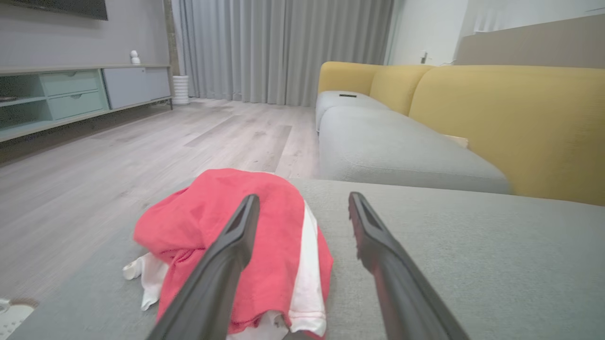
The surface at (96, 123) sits 201.5 centimeters from the camera.
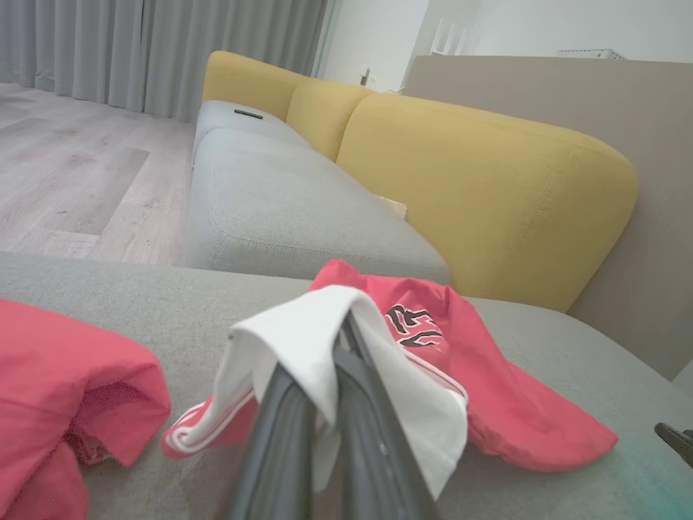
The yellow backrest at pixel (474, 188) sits 86.4 centimeters from the camera.
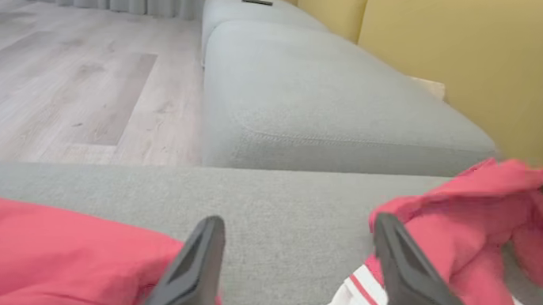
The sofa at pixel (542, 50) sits 72.6 centimeters from the camera.
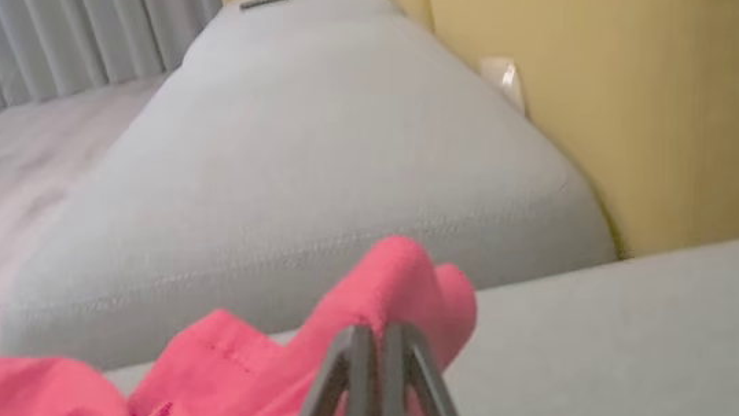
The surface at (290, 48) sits 125.2 centimeters from the camera.
